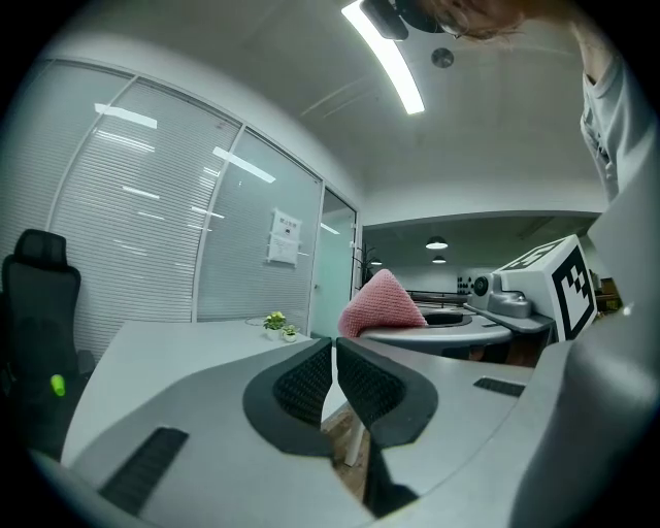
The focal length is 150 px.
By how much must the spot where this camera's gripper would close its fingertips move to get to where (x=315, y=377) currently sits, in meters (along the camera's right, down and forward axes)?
(-0.016, 0.014, -0.031)

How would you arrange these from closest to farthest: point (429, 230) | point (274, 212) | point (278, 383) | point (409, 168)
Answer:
1. point (278, 383)
2. point (274, 212)
3. point (409, 168)
4. point (429, 230)

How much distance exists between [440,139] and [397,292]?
3.31 metres

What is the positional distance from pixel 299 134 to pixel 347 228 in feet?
4.64

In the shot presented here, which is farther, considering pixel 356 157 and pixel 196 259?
pixel 356 157

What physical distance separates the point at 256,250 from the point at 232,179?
0.57m

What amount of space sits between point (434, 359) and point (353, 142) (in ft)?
10.28

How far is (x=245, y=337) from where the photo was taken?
743mm

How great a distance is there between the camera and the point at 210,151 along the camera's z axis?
0.81 meters

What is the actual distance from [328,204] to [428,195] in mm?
1564

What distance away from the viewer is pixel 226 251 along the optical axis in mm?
980

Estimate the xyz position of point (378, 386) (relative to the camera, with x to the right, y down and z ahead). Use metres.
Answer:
(0.025, 0.063, 0.065)

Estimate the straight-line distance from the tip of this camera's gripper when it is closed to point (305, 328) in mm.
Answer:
1616

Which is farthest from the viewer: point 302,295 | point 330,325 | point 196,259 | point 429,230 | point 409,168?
point 429,230

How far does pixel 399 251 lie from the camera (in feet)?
12.57

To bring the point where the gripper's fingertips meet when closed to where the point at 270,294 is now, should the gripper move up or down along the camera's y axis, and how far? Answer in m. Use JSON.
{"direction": "down", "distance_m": 0.213}

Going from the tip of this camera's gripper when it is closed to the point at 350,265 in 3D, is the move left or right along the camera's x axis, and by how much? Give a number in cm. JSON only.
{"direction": "right", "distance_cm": 30.9}

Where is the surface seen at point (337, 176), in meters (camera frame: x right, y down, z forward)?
(0.118, -1.228, 2.045)

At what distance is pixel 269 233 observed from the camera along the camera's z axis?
1255 millimetres

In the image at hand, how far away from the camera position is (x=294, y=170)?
1444mm

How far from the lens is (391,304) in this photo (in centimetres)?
10.7

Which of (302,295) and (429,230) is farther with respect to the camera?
(429,230)

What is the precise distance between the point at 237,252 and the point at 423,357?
122.2 cm

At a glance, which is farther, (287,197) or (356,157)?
(356,157)

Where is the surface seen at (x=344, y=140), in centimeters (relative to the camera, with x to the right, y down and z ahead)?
(26.0, -205.8, 221.3)

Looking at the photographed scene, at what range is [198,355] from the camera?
1.497 ft

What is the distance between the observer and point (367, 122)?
1882mm
